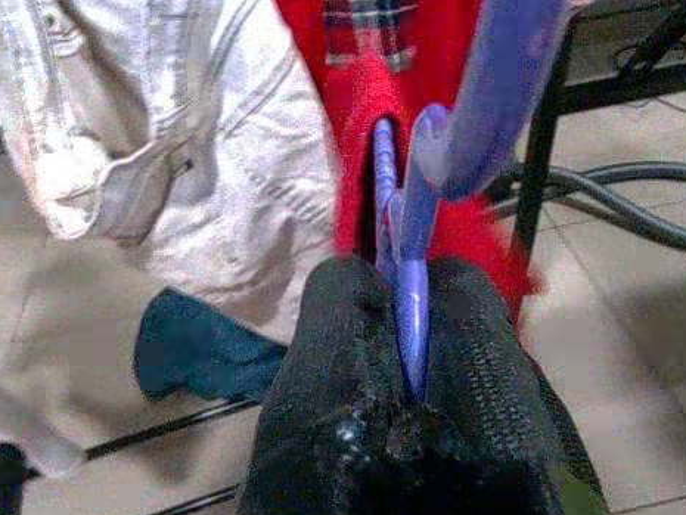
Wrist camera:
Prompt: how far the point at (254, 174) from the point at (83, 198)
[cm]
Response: 13.9 cm.

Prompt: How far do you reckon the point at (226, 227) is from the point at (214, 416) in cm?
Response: 53.9 cm.

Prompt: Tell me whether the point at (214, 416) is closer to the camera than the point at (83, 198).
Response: No.

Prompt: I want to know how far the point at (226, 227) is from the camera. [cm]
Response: 47.5 cm.

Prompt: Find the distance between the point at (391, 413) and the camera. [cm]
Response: 6.2 cm.

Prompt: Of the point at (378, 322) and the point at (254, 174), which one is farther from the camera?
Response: The point at (254, 174).

